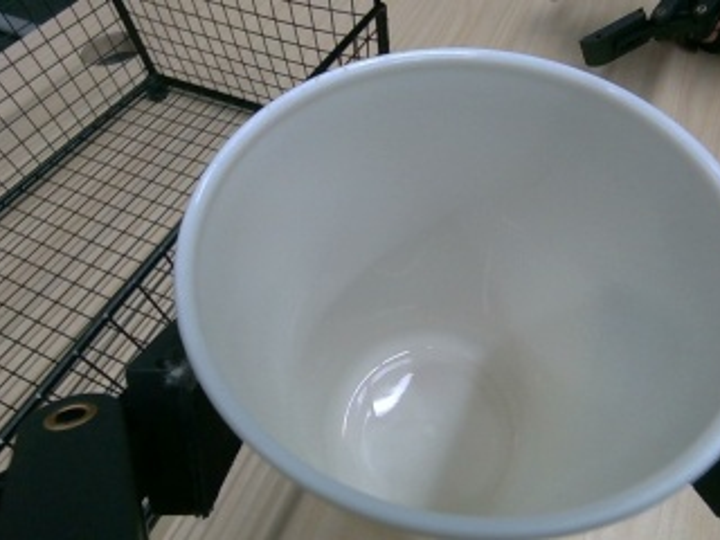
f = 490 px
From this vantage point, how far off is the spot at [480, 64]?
Roughly 6.5 cm.

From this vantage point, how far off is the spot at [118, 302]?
Roughly 15.2 cm.

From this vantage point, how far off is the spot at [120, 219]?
Roughly 30.6 cm.

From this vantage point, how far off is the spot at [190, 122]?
Roughly 35.4 cm.

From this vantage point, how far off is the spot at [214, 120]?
Roughly 35.4 cm.

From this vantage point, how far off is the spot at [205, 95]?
Roughly 36.5 cm.

